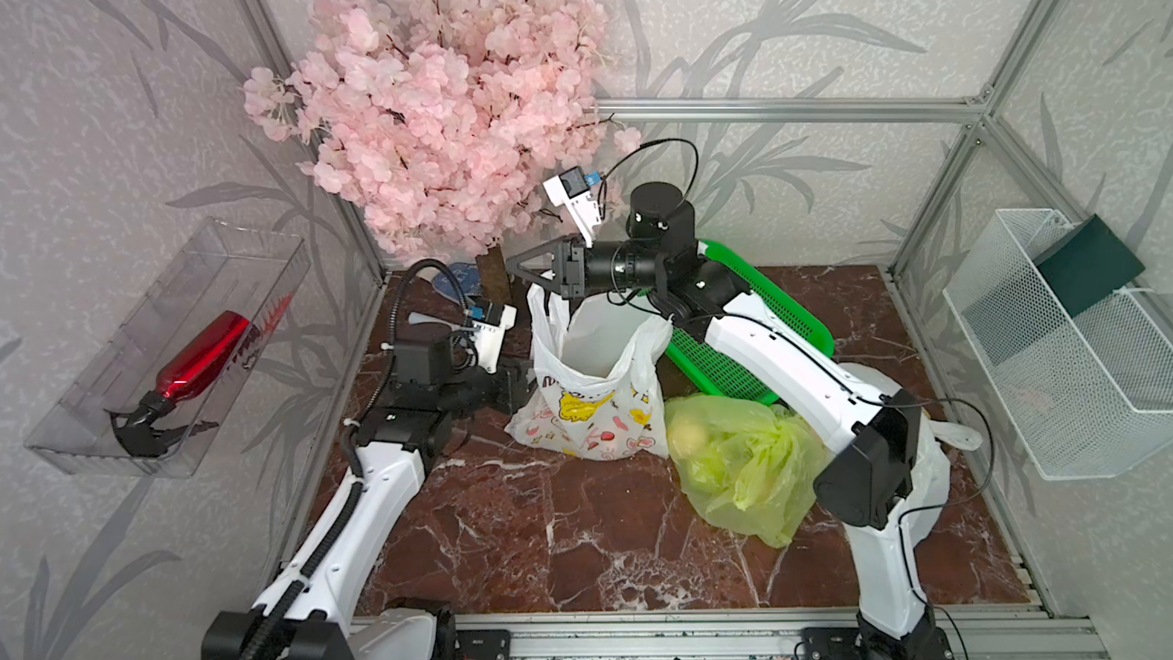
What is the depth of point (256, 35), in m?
0.839
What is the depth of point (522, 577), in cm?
82.3
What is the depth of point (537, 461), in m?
0.939
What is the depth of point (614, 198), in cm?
86.9
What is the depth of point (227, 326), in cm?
67.0
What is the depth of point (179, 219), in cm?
72.1
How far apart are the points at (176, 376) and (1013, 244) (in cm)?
107.0
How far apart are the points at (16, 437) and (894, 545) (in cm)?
87.8
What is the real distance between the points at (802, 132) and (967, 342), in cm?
46.9
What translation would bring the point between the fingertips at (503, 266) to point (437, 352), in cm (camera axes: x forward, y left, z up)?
-3.2, 6.9, -10.2
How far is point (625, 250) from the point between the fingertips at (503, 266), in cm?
15.1
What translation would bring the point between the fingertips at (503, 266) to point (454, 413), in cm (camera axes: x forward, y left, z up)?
0.6, 6.1, -17.9
